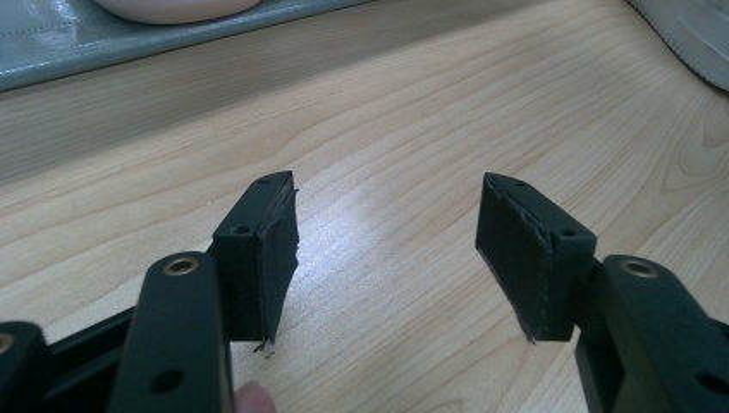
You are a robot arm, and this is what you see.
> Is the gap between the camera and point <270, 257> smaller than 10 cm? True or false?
true
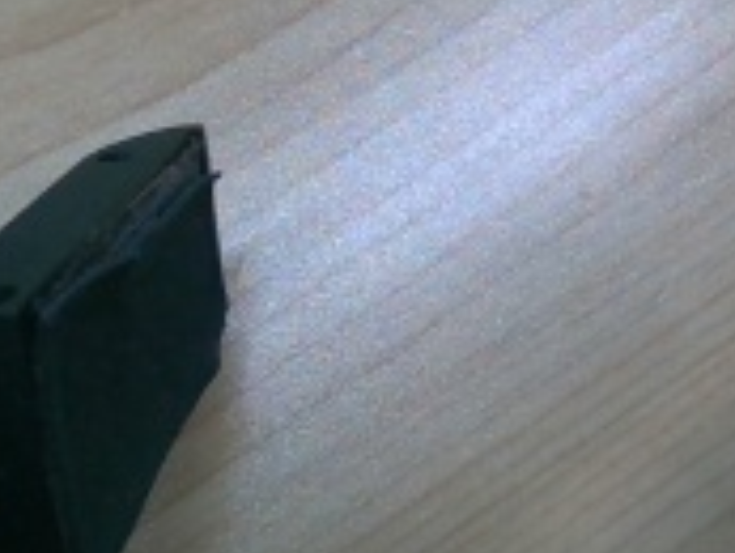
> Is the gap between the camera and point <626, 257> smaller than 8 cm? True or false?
false
